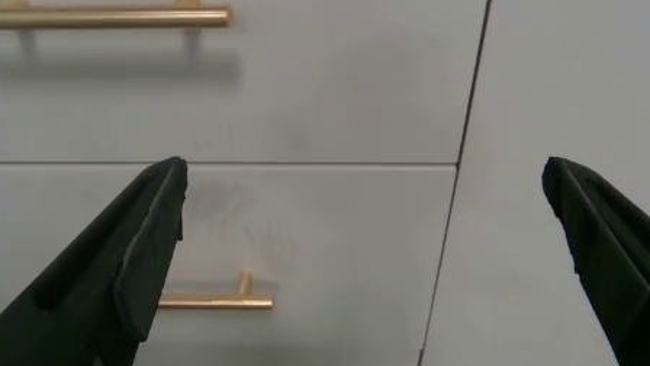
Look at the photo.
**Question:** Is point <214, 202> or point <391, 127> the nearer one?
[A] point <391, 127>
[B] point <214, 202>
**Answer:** A

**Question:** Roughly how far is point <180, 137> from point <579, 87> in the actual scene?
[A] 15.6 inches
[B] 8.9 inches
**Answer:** B

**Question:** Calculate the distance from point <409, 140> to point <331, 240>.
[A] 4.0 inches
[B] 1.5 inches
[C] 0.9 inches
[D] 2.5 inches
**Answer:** A

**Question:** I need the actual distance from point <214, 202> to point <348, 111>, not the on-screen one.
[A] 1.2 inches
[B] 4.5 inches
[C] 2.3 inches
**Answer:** B

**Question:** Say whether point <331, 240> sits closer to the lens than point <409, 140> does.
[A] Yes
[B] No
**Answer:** B

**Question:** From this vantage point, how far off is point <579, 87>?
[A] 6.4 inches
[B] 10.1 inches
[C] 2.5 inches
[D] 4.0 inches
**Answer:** B

